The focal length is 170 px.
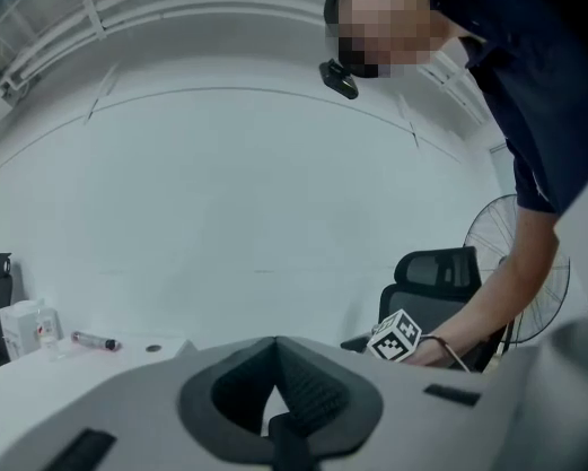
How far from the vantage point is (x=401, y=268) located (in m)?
0.65

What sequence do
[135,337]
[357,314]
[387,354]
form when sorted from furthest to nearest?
[357,314] → [135,337] → [387,354]

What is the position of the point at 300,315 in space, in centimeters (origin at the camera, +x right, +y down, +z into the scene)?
(3.8, 37.4, 74.7)

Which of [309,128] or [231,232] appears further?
[309,128]

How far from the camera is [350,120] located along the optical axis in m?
1.03

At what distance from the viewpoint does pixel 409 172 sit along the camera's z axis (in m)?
1.11

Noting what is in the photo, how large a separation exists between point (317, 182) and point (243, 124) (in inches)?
19.73

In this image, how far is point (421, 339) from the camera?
0.26 metres

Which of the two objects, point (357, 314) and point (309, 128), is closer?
point (357, 314)

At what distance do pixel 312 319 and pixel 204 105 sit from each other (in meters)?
1.28

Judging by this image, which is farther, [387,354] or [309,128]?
[309,128]

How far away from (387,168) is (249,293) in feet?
3.65

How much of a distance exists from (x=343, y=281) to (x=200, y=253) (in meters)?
0.69

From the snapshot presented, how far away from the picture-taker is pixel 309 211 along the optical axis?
834 mm

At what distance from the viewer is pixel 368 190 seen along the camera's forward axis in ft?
3.15

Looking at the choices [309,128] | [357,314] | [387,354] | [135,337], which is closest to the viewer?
[387,354]

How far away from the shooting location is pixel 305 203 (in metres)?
0.83

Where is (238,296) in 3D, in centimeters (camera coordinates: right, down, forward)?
(-23.8, 26.5, 68.4)

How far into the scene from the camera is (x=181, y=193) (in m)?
0.68

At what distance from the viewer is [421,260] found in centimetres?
58.7

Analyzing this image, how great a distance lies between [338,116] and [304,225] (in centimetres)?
78.0

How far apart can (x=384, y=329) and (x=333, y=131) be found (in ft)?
3.46

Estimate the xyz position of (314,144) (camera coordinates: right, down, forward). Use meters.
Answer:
(0.120, -0.508, 0.907)
